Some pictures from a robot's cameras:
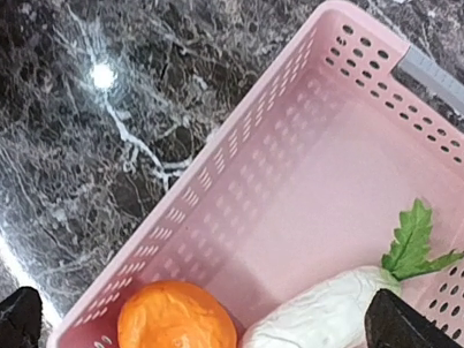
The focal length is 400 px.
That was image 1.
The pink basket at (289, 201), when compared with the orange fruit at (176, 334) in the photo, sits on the right.
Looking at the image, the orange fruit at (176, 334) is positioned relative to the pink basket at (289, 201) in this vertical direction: down.
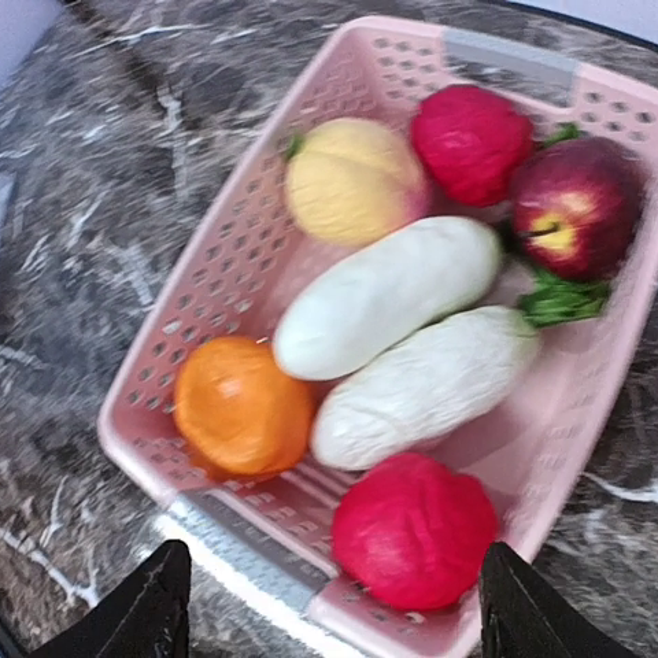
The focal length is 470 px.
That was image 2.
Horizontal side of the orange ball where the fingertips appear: right
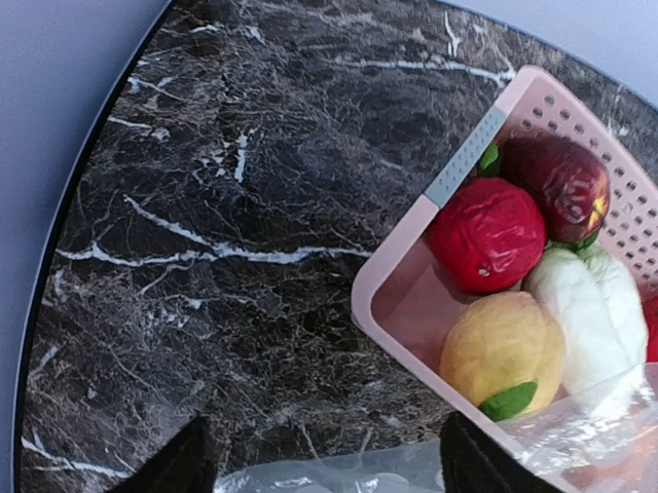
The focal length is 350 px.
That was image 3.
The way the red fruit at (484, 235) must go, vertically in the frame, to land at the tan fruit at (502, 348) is down.
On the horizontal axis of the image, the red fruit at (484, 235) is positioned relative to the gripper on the right.
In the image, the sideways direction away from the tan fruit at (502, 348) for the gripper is left.
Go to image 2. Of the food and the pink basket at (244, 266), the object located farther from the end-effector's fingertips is the pink basket.
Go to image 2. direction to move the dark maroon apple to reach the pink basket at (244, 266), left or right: left
